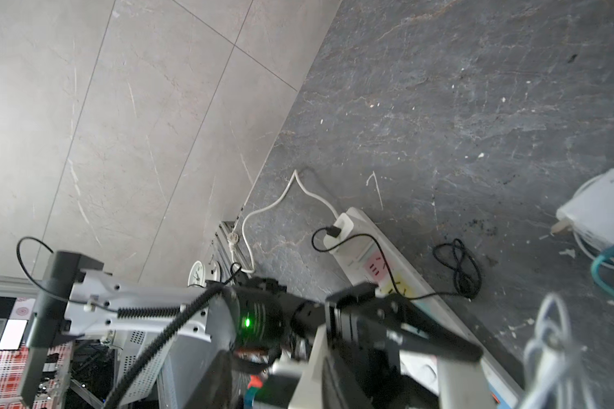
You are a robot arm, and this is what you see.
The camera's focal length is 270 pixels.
[INFO] the white adapter block located at (601, 214) approach depth from fingertips: 140 millimetres
[INFO] the white adapter block located at (601, 214) offset from gripper (L/R): right 279 millimetres
